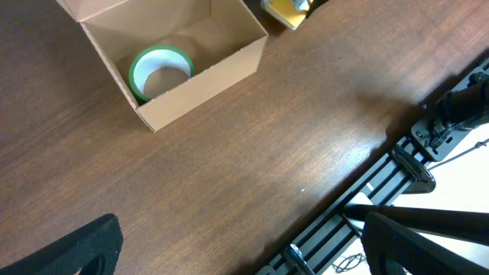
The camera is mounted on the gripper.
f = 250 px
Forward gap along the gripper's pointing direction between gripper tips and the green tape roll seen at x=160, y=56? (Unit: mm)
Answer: Something like 315 mm.
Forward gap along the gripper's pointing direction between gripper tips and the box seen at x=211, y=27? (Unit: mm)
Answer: Something like 395 mm.
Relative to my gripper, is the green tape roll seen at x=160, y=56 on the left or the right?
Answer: Left.
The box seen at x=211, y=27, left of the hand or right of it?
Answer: I'd say left.
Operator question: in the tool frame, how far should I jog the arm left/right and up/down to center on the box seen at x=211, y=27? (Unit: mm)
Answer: The gripper should go 58 mm left and 55 mm up.
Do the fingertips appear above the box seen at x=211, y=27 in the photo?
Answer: No.
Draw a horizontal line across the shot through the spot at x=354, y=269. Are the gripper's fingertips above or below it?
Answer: The gripper's fingertips appear above the spot at x=354, y=269 in the shot.
